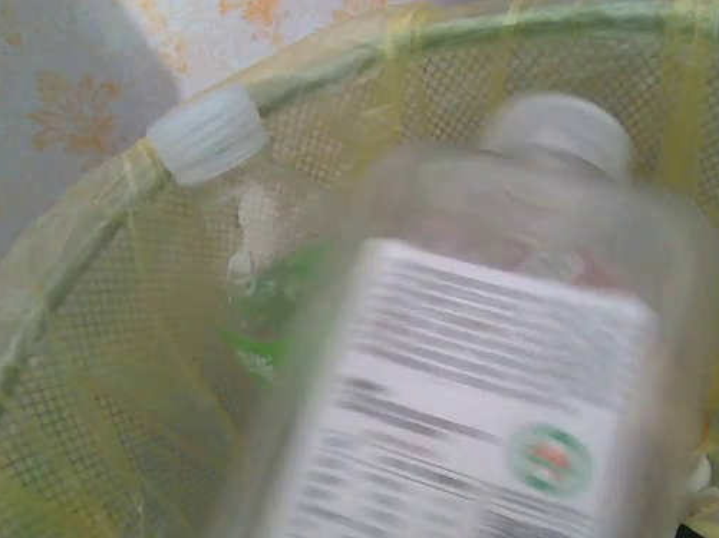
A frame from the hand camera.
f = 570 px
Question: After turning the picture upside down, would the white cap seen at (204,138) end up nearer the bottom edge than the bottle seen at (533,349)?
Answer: Yes

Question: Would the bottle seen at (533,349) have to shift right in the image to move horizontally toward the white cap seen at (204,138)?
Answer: No

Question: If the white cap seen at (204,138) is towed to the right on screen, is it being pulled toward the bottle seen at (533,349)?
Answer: Yes

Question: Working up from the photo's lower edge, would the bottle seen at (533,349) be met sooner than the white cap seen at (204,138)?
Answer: Yes

